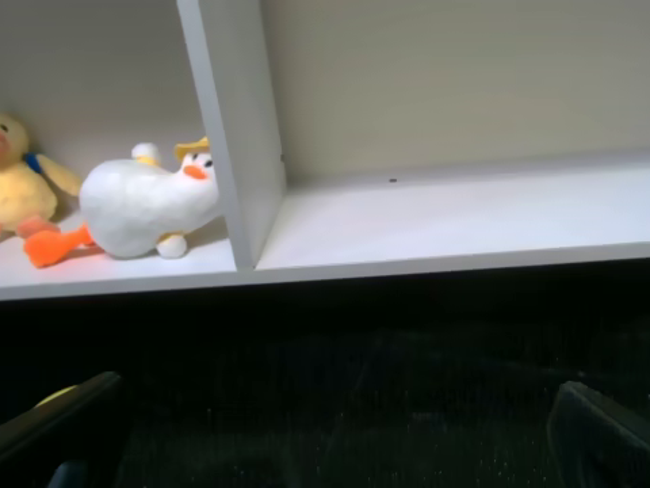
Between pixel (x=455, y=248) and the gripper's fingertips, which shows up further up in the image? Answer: Pixel (x=455, y=248).
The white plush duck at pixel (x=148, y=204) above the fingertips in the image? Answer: Yes.
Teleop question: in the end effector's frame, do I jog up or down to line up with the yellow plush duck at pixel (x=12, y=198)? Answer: down
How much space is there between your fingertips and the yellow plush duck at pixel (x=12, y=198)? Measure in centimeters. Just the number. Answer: 42.5
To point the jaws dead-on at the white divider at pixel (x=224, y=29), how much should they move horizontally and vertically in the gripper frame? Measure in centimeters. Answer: left: 8.1 / up: 6.3
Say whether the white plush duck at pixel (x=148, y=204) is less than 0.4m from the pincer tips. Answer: Yes.
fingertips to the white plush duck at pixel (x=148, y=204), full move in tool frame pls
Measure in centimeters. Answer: left: 14.5 / down: 5.1 / forward: 22.4
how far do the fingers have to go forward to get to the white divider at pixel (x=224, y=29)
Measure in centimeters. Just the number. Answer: 24.9
